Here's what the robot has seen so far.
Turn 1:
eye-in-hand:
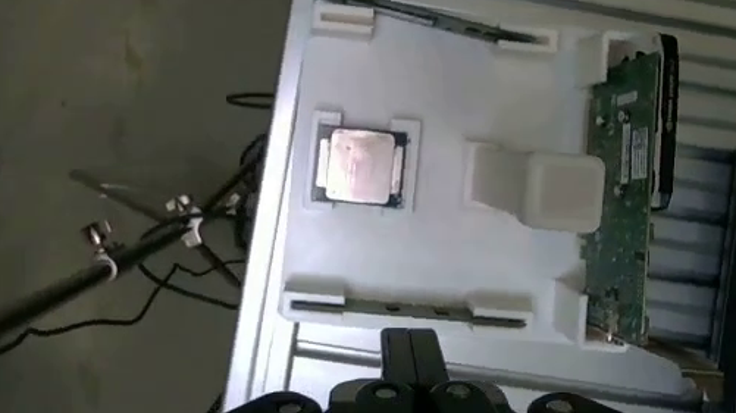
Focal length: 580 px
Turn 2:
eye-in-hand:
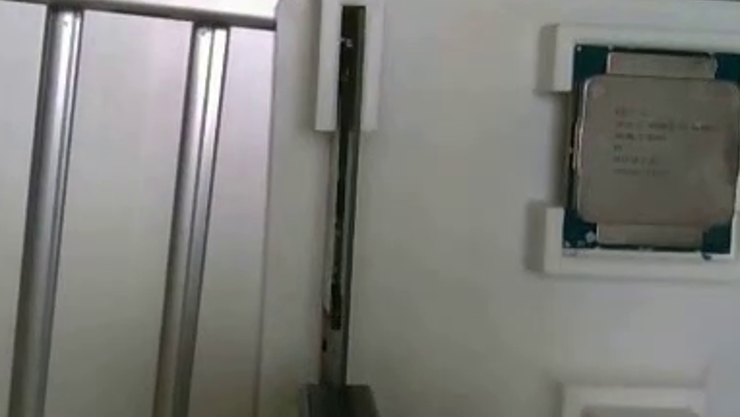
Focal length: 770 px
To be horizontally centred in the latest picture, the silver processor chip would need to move left.
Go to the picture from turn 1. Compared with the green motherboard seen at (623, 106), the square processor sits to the left in the photo.
